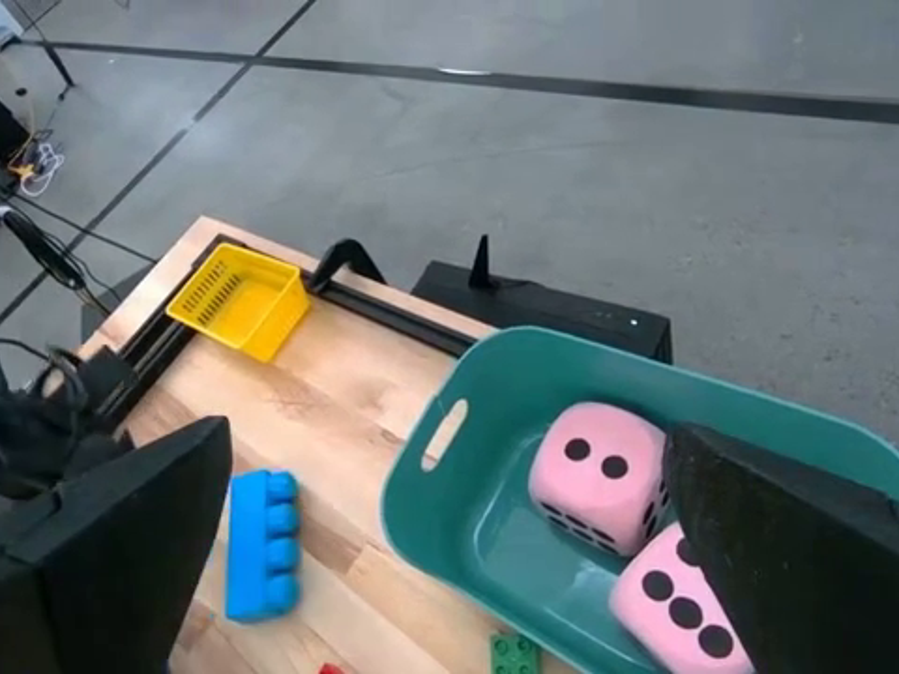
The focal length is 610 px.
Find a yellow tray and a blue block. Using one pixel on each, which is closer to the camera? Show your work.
Yellow tray: pixel (240, 302), depth ≈ 76.9 cm
Blue block: pixel (263, 543), depth ≈ 53.2 cm
Compare the depths: 53.2 < 76.9
Answer: blue block
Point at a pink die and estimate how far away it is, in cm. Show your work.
Pixel: (600, 493)
Edge pixels: (576, 534), (632, 414)
Size in the image = √((632 − 576)² + (534 − 414)²) = 132 px
True size ≈ 9.4 cm
Distance from the camera = focal length × true size ÷ size in the image = 610 × 9.4 ÷ 132 = 43.4 cm
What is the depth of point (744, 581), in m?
0.086
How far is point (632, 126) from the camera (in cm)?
193.9
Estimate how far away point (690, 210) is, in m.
1.671
